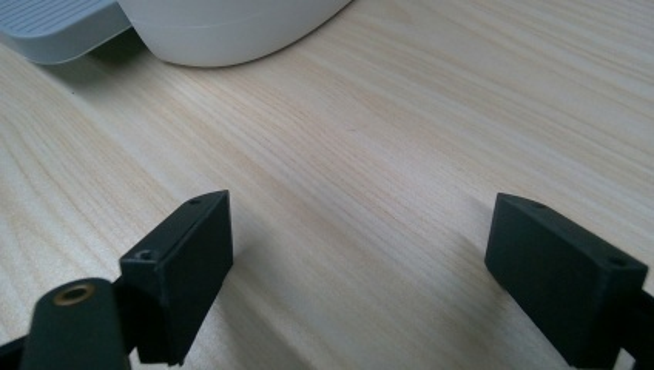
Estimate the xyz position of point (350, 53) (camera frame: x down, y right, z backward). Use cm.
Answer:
(-5.8, 1.1, -14.8)

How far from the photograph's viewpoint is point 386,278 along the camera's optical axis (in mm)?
99

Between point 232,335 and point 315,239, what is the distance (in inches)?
1.40

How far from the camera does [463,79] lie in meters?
0.140

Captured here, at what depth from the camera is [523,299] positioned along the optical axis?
0.075 meters

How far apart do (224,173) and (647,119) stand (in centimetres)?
16.0

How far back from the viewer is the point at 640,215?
10.8 centimetres

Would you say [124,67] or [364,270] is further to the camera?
[124,67]

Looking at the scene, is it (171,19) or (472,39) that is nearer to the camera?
(171,19)

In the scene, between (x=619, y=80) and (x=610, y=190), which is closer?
(x=610, y=190)

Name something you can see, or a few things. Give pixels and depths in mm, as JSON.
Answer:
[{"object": "pedal", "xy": [54, 26], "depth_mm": 111}]

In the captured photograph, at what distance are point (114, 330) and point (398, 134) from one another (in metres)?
0.105

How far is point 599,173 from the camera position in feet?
0.380

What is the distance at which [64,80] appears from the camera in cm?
14.0

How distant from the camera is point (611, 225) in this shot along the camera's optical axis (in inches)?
4.17

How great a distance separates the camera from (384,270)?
0.100m

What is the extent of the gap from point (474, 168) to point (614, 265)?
0.064 meters

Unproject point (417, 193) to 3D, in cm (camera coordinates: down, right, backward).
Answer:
(0.3, 3.0, -11.3)
